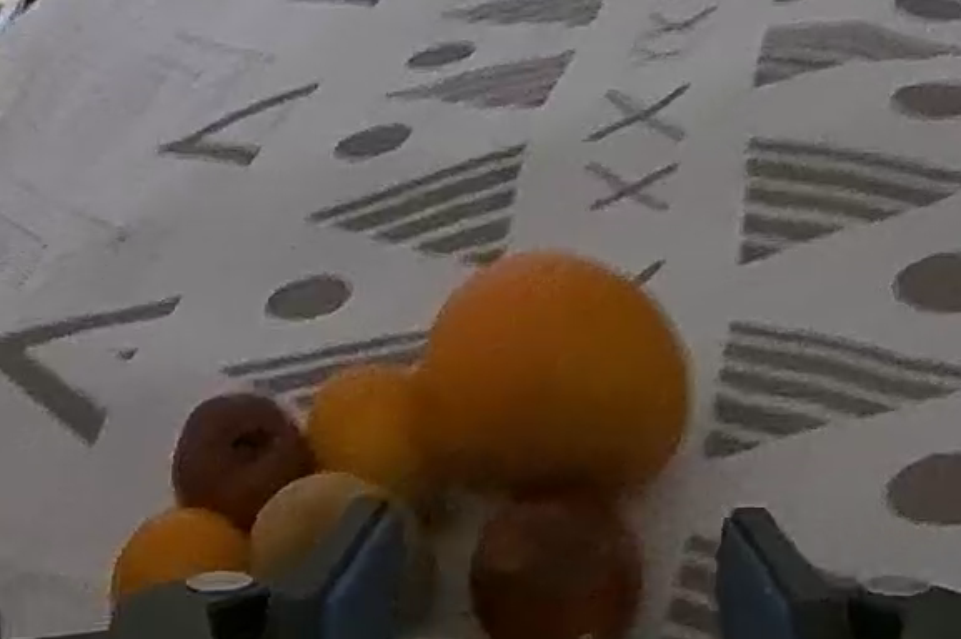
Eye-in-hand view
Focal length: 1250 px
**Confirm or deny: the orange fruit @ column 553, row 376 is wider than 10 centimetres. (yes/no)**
No

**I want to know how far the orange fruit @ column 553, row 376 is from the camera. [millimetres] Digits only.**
174

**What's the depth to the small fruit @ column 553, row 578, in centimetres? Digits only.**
16.6

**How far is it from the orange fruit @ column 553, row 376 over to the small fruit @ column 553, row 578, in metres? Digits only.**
0.028

